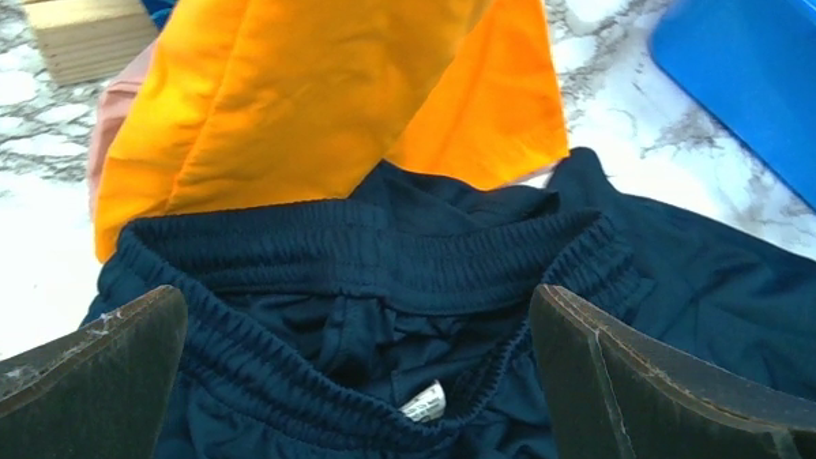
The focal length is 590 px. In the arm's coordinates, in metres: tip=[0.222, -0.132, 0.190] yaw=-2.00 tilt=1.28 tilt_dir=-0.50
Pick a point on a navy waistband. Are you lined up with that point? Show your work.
Navy waistband: pixel (318, 248)
Spot straight below the gripper: (303, 369)
Offset right in the image ≈ 0.007 m
Offset up in the image ≈ 0.062 m
Image right, in the arm's axes = (cos(yaw), sin(yaw)) = (cos(-2.00), sin(-2.00)) = (-0.416, -0.909)
Image up, in the arm's axes = (-sin(yaw), cos(yaw)) = (0.909, -0.416)
Move = offset right × image right + offset up × image up = 0.007 × (-0.416, -0.909) + 0.062 × (0.909, -0.416) = (0.053, -0.032) m
Goal = tip + move = (0.222, -0.132) + (0.053, -0.032) = (0.275, -0.164) m
Distance to move = √(0.053² + (-0.032)²) = 0.062 m
Lined up (within 0.02 m)? 0.062 ≥ 0.02, so no
